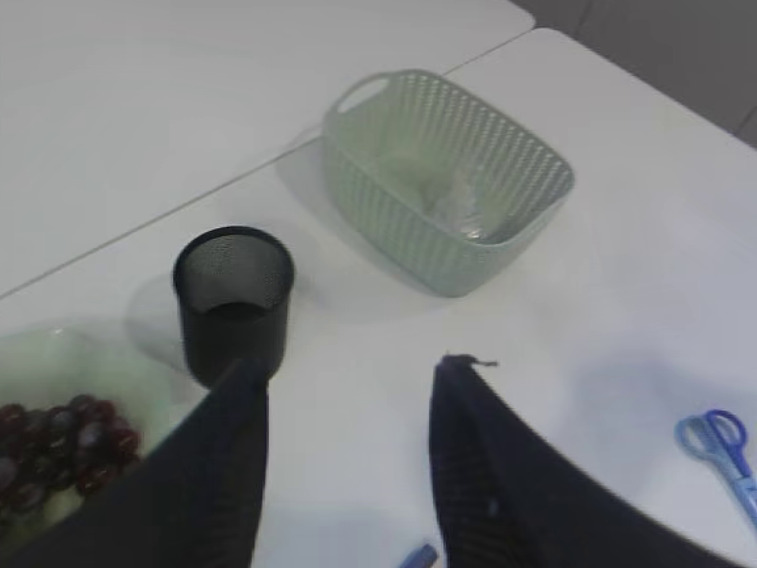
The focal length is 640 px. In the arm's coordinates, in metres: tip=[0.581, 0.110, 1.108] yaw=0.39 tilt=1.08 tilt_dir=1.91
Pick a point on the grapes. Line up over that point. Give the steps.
Grapes: at (9, 450)
Spot straight below the gripper: below the picture
Error right in the picture: about -0.164 m
Error up in the picture: about 0.091 m
Picture right, in the arm's axes = (cos(yaw), sin(yaw)) = (cos(0.39), sin(0.39)) = (0.925, 0.380)
Picture up, in the arm's axes = (-sin(yaw), cos(yaw)) = (-0.380, 0.925)
Move = error right * picture right + error up * picture up = -0.164 * (0.925, 0.380) + 0.091 * (-0.380, 0.925) = (-0.186, 0.022) m
Goal = tip + move = (0.581, 0.110) + (-0.186, 0.022) = (0.395, 0.132) m
Distance to move = sqrt((-0.186)^2 + 0.022^2) = 0.187 m
Lined up already (within 0.02 m)? 0.187 >= 0.02, so no
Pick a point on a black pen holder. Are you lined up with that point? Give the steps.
Black pen holder: at (234, 298)
Spot straight below the gripper: below the picture
Error right in the picture: about -0.056 m
Error up in the picture: about 0.246 m
Picture right, in the arm's axes = (cos(yaw), sin(yaw)) = (cos(0.39), sin(0.39)) = (0.925, 0.380)
Picture up, in the arm's axes = (-sin(yaw), cos(yaw)) = (-0.380, 0.925)
Move = error right * picture right + error up * picture up = -0.056 * (0.925, 0.380) + 0.246 * (-0.380, 0.925) = (-0.145, 0.206) m
Goal = tip + move = (0.581, 0.110) + (-0.145, 0.206) = (0.436, 0.316) m
Distance to move = sqrt((-0.145)^2 + 0.206^2) = 0.252 m
Lined up (within 0.02 m)? 0.252 >= 0.02, so no
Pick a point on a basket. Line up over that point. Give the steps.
Basket: at (444, 273)
Spot straight below the gripper: below the picture
Error right in the picture: about 0.117 m
Error up in the picture: about 0.272 m
Picture right, in the arm's axes = (cos(yaw), sin(yaw)) = (cos(0.39), sin(0.39)) = (0.925, 0.380)
Picture up, in the arm's axes = (-sin(yaw), cos(yaw)) = (-0.380, 0.925)
Move = error right * picture right + error up * picture up = 0.117 * (0.925, 0.380) + 0.272 * (-0.380, 0.925) = (0.005, 0.296) m
Goal = tip + move = (0.581, 0.110) + (0.005, 0.296) = (0.586, 0.406) m
Distance to move = sqrt(0.005^2 + 0.296^2) = 0.296 m
Lined up already (within 0.02 m)? 0.296 >= 0.02, so no
